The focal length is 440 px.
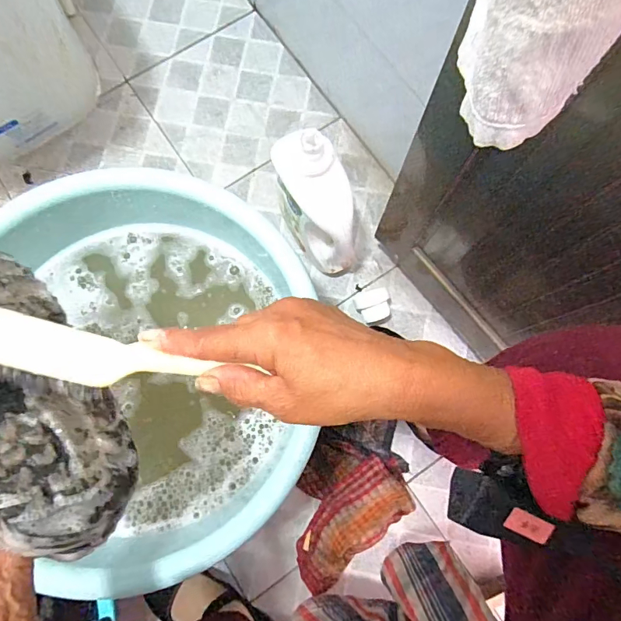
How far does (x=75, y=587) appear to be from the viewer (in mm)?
404

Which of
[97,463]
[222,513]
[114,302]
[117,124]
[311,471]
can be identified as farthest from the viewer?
[117,124]

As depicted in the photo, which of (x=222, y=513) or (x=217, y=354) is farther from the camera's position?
(x=222, y=513)

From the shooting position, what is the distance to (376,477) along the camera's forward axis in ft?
2.221

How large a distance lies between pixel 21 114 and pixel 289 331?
768 millimetres

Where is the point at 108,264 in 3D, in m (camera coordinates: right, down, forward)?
(-0.261, -0.059, 0.564)

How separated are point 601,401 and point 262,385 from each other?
0.562 feet

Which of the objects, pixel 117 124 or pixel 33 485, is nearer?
pixel 33 485

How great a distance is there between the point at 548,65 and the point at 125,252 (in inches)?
20.32

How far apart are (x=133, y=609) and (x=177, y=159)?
0.762 meters

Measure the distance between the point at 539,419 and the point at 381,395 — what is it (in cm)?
7.5

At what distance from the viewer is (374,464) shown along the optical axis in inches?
27.10

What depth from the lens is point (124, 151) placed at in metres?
0.826

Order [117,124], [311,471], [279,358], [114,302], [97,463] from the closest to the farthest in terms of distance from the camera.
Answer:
1. [279,358]
2. [97,463]
3. [114,302]
4. [311,471]
5. [117,124]

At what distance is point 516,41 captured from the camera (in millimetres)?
181

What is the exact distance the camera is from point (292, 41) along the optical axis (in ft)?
2.829

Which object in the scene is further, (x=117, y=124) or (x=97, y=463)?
(x=117, y=124)

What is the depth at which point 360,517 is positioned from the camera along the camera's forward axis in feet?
2.174

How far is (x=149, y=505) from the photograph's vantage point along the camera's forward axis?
1.651 ft

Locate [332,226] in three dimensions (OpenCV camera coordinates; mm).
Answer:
(32, -119, 620)

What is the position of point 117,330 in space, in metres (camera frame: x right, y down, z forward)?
(-0.243, 0.025, 0.550)

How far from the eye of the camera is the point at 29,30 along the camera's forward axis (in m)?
0.619

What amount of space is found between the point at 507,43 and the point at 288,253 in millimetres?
326
